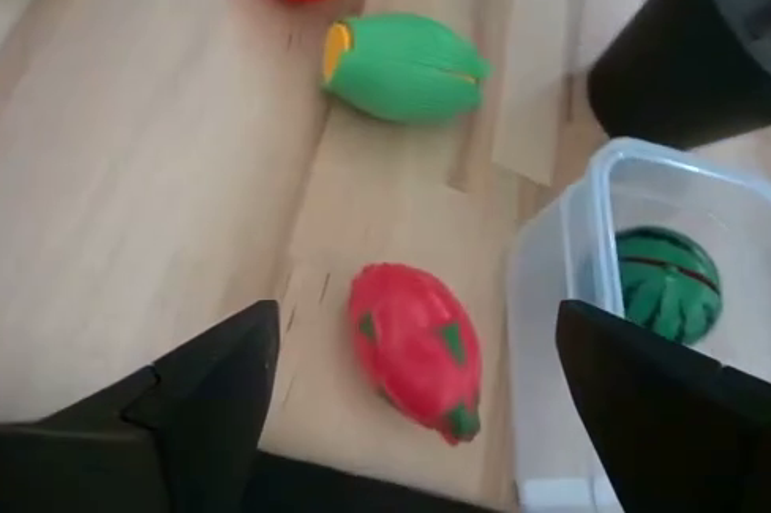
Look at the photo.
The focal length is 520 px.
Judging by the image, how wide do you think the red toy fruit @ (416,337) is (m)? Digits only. 0.044
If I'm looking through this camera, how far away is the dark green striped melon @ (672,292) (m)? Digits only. 0.223
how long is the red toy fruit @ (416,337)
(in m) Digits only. 0.065
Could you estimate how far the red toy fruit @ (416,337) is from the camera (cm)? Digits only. 18.7
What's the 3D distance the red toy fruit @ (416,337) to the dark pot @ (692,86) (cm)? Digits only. 20.9
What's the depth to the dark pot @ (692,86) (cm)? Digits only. 27.1
